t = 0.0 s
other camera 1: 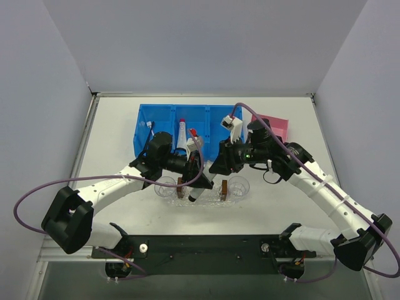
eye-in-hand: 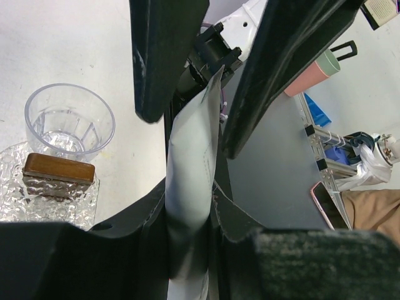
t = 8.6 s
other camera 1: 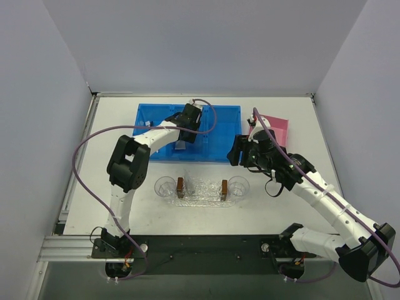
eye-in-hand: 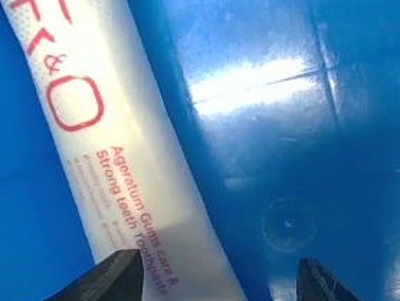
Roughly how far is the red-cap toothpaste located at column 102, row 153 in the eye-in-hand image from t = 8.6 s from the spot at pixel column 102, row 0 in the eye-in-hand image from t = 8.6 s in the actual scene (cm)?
3.7 centimeters or so.

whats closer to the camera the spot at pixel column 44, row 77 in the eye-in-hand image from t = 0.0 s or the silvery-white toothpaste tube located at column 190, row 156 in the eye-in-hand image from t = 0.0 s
The silvery-white toothpaste tube located at column 190, row 156 in the eye-in-hand image from t = 0.0 s is nearer.

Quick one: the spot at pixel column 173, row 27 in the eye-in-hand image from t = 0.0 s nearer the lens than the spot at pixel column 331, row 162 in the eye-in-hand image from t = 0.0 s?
Yes

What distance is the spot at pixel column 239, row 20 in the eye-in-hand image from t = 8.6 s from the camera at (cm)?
16.1 centimeters or so.

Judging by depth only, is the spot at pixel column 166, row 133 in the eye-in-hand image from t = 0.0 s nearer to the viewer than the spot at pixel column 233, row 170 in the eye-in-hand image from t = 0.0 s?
Yes

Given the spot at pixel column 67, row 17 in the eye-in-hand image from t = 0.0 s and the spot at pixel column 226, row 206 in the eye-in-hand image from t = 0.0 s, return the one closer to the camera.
The closer one is the spot at pixel column 226, row 206 in the eye-in-hand image from t = 0.0 s.

